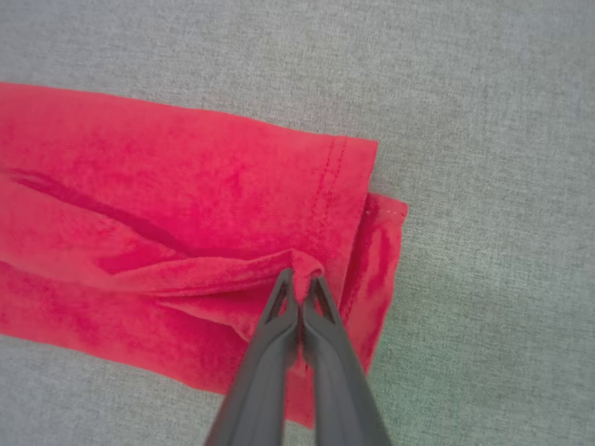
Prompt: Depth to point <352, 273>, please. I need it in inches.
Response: Depth: 4.4in.

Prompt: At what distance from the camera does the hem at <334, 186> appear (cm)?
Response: About 11.3cm.

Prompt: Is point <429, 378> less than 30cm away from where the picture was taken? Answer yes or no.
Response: Yes.

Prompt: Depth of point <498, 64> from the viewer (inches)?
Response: 5.7in from the camera.

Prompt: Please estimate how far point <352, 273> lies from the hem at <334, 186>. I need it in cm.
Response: The distance is about 3.2cm.

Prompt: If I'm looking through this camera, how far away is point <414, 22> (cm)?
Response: It's 15.1cm away.

